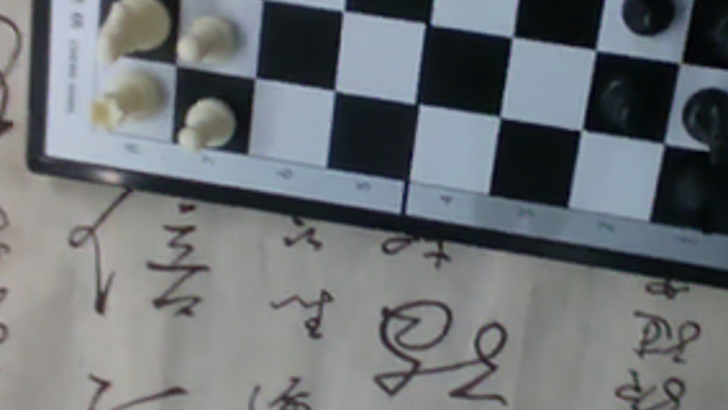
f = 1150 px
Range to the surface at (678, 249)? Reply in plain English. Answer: The surface at (678, 249) sits about 31.4cm away.
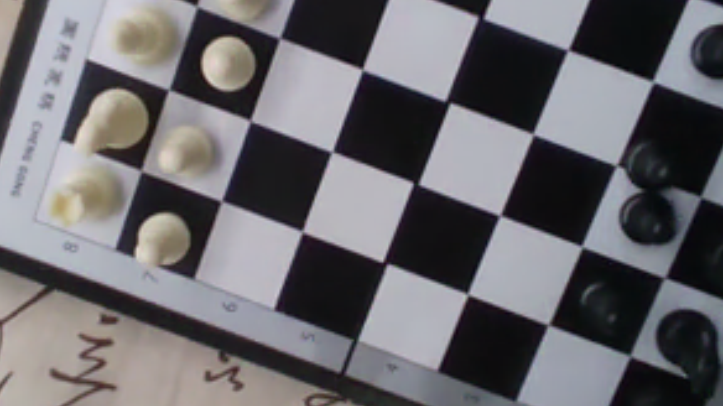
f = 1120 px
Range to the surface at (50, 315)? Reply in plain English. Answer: The surface at (50, 315) sits about 30.9cm away.
